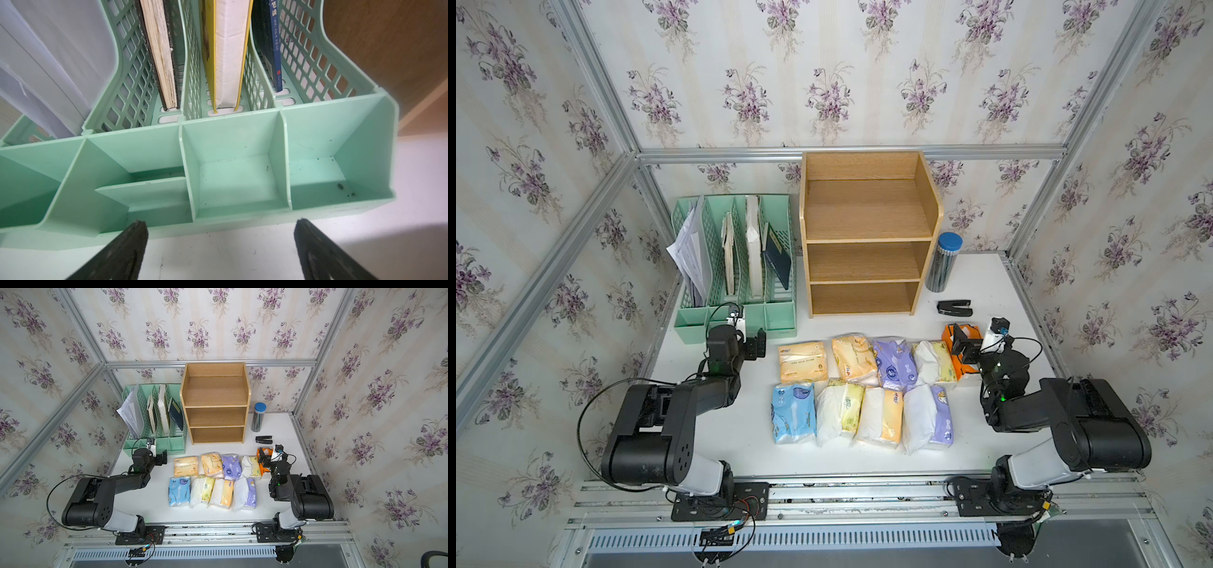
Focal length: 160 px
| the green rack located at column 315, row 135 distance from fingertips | 12 cm |
